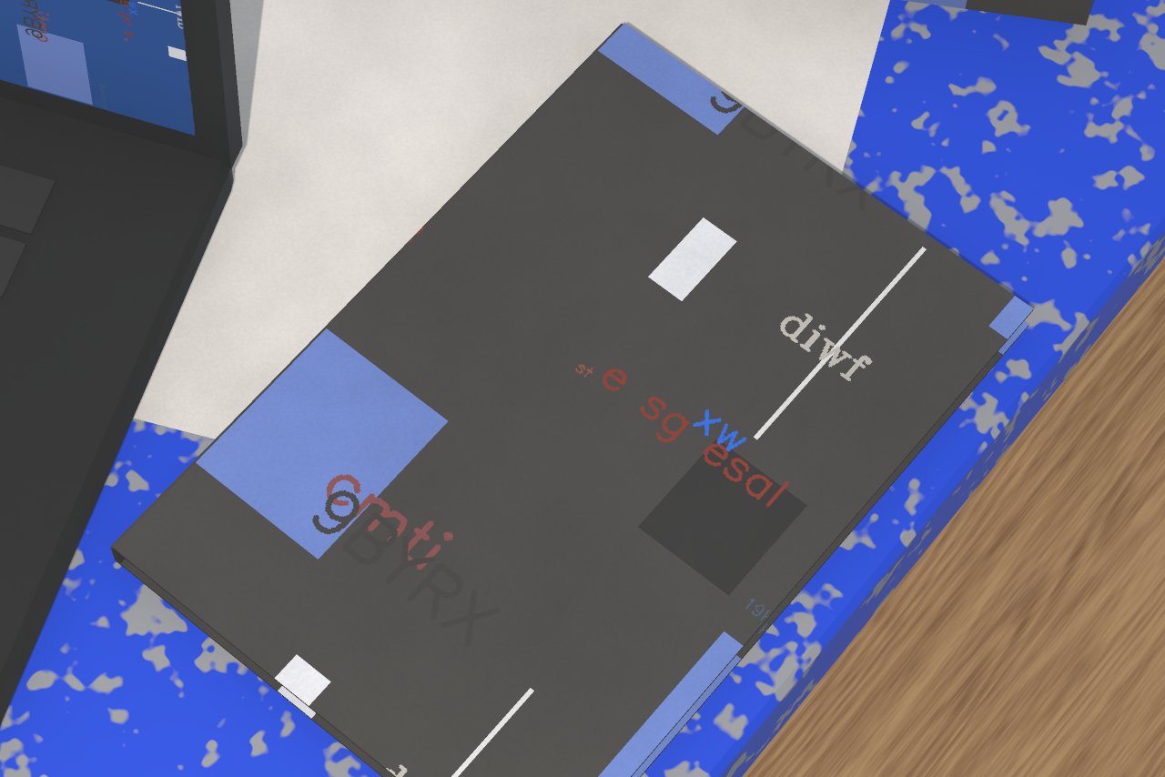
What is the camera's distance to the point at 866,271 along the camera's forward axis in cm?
76.0

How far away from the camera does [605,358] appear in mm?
749

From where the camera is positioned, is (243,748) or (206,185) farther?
(206,185)

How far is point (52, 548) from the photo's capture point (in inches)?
28.46

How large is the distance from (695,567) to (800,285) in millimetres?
81

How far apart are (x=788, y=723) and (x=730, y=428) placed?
73.9 cm

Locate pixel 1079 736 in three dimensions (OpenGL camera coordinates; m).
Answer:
(0.239, -0.168, -1.460)

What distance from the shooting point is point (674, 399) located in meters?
0.744

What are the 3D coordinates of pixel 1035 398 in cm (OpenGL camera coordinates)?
(11.5, -0.3, -76.8)

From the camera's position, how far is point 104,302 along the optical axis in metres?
0.752

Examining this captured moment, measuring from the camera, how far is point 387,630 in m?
0.717

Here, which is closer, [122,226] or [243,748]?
[243,748]

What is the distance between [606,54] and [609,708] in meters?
0.180

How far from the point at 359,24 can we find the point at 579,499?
0.154 meters

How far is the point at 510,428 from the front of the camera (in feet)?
2.429

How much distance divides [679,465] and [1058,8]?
168 mm

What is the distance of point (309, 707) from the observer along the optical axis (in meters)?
0.709

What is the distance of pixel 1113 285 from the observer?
0.771 m

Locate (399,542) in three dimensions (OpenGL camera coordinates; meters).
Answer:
(-0.044, -0.037, -0.727)

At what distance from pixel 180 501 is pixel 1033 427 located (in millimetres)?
865

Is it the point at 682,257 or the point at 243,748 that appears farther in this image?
the point at 682,257
